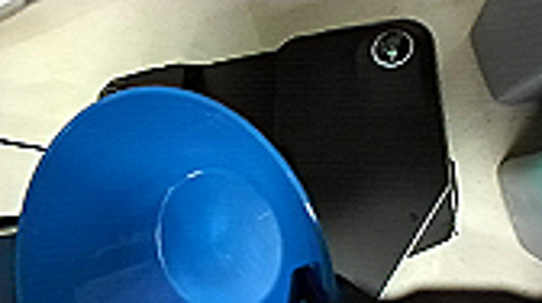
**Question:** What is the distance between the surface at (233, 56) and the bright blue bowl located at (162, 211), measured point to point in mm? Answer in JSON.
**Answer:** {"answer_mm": 737}

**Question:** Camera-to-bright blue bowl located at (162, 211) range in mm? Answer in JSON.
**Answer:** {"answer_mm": 194}

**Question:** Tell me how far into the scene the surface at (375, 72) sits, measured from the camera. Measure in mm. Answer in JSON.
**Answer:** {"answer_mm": 422}

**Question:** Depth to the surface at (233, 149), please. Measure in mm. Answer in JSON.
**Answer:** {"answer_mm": 154}

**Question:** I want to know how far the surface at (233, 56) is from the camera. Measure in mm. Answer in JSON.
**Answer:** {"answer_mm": 857}

